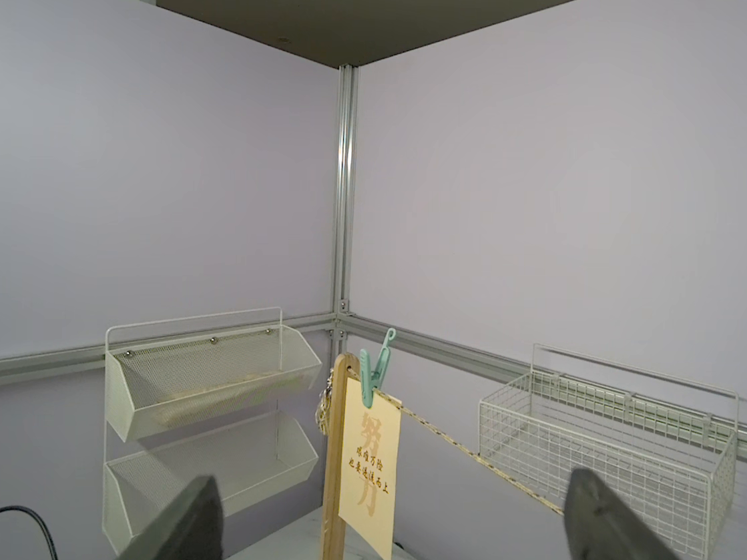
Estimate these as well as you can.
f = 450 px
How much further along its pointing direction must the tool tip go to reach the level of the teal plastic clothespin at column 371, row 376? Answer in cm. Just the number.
30.3
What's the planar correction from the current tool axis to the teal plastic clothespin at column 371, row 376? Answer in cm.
2.1 left and 24.3 down
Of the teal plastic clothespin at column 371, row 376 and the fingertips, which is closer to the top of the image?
the teal plastic clothespin at column 371, row 376
